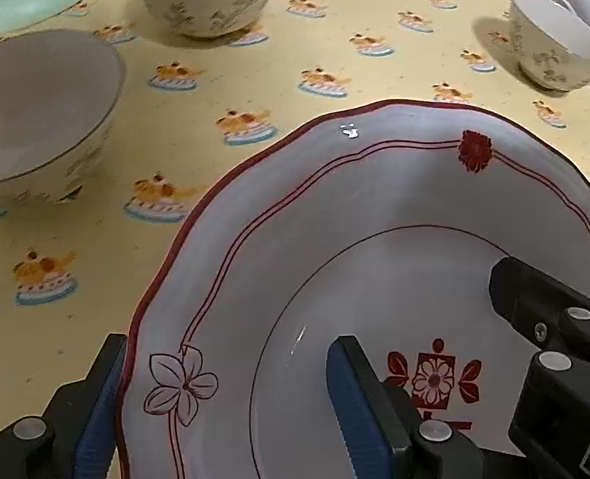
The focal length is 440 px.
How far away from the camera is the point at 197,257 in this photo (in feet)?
0.338

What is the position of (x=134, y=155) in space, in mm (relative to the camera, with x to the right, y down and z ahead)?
(-104, -55, 271)

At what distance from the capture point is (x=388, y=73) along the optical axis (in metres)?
0.355

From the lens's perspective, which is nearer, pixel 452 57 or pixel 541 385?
pixel 541 385

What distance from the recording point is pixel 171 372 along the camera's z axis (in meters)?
0.098

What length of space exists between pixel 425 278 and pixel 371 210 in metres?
0.030

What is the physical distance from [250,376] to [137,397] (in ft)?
0.110

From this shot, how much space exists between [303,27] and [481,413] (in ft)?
1.159

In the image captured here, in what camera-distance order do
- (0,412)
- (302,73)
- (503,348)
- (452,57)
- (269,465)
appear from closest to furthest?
(269,465)
(503,348)
(0,412)
(302,73)
(452,57)

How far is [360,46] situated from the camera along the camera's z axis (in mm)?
371

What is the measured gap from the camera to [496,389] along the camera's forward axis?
0.131 m

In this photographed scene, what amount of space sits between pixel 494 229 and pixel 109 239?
0.201 m

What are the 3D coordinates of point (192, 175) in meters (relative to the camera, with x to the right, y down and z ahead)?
(-0.064, -0.040, 0.270)

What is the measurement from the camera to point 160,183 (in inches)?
10.34

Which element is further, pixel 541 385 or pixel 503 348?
pixel 503 348

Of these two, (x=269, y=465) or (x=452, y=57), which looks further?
(x=452, y=57)

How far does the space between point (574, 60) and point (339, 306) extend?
359 mm

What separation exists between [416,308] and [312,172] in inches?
2.18

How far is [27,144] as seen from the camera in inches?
9.32

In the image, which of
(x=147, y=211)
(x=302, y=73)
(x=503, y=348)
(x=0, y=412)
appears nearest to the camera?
(x=503, y=348)

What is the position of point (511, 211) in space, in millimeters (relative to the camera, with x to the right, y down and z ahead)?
(72, -8, 133)

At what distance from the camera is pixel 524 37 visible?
350mm

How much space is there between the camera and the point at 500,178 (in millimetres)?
129
